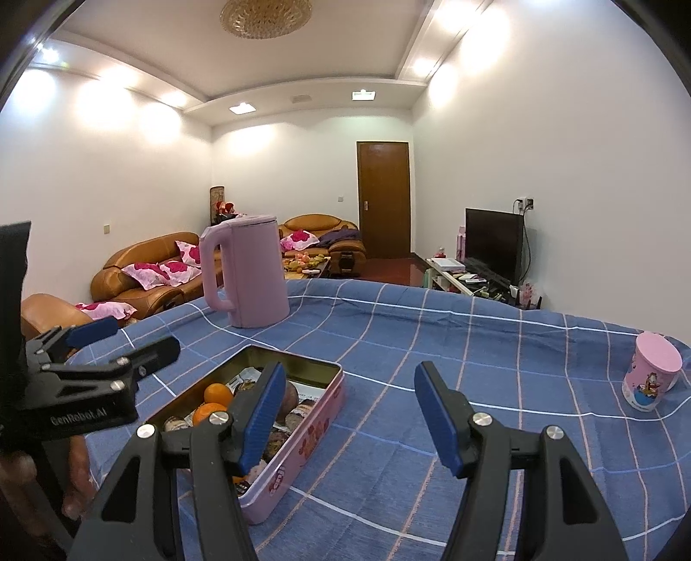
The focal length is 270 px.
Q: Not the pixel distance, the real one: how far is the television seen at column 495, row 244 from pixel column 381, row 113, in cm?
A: 355.1 cm
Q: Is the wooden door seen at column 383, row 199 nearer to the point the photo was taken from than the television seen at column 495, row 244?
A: nope
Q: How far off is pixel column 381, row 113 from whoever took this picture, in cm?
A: 374.3 cm
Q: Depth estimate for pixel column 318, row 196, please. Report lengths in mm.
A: 4189 mm
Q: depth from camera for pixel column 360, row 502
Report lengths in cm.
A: 17.4 cm
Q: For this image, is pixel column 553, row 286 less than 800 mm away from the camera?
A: nope
